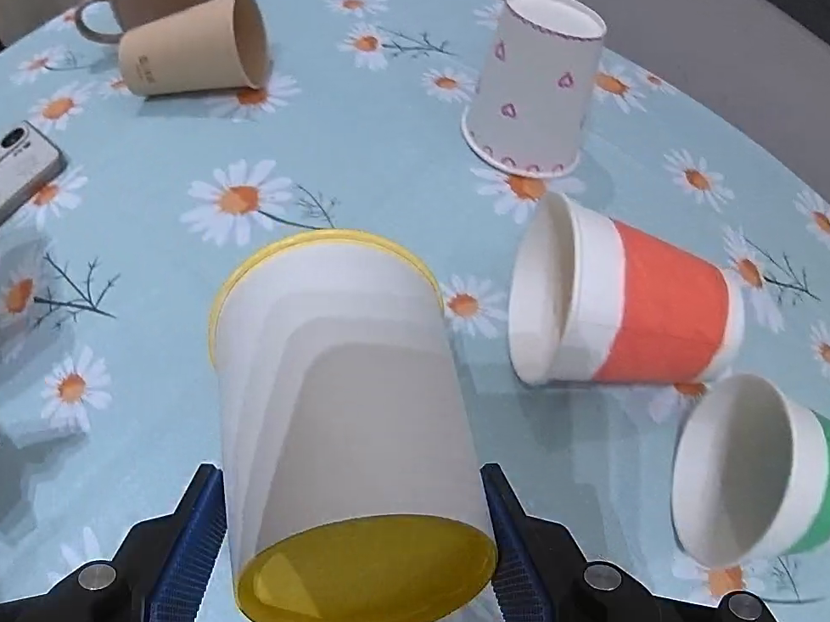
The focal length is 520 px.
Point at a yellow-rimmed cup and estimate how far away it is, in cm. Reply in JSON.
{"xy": [355, 494], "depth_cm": 8.6}
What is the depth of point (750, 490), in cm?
17.8
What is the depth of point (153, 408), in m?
0.214
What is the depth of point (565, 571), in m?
0.077
